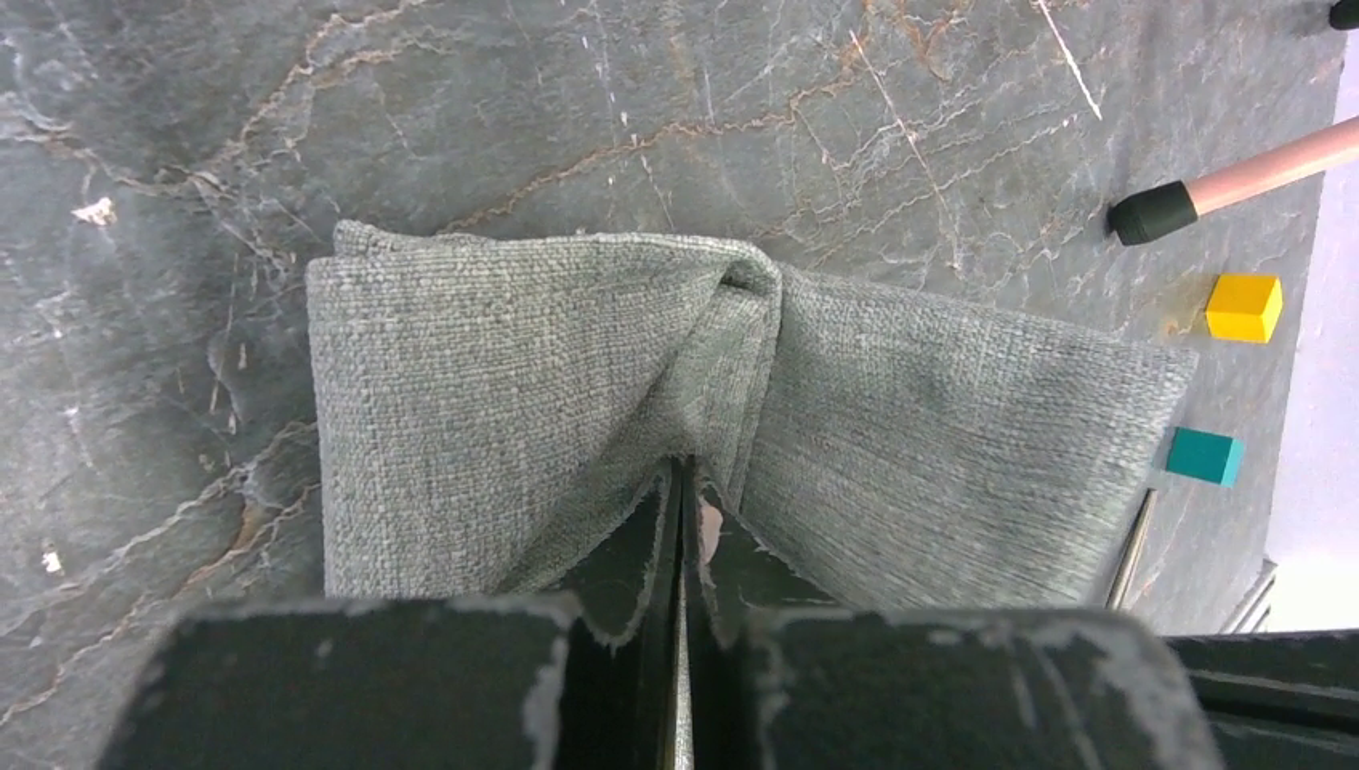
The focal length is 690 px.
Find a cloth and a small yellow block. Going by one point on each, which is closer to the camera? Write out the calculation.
Cloth: at (922, 432), depth ≈ 12.4 cm
Small yellow block: at (1247, 295), depth ≈ 35.6 cm
Comparison: 12.4 < 35.6
Answer: cloth
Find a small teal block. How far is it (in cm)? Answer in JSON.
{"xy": [1205, 453], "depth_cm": 35.9}
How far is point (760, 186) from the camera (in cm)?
16.1
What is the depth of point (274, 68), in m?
0.100
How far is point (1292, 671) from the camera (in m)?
0.085
